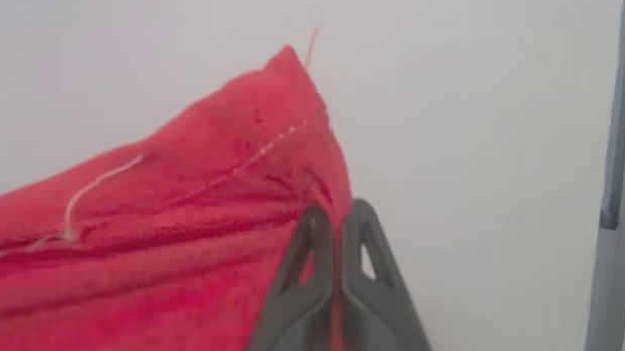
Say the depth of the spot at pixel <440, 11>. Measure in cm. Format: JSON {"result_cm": 34.4}
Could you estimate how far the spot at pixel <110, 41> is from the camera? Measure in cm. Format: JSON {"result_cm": 36.0}
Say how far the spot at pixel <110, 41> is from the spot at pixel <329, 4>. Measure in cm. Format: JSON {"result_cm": 16.1}
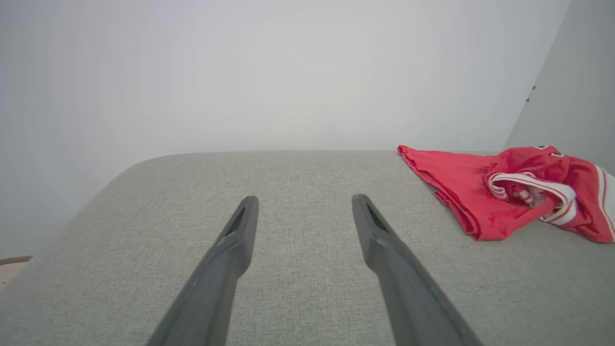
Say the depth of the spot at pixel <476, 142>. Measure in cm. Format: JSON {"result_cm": 71.4}
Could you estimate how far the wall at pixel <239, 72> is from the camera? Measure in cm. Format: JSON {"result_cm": 54.1}
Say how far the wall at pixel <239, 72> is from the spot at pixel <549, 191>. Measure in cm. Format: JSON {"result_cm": 57.7}
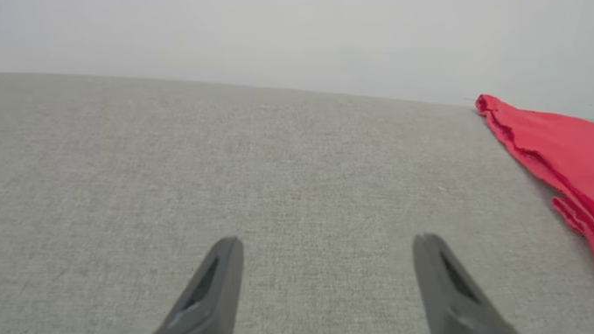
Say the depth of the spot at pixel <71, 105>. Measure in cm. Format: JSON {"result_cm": 35.4}
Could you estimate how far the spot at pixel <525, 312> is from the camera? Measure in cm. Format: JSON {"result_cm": 19.9}
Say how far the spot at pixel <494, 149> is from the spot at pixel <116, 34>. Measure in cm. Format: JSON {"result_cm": 43.0}
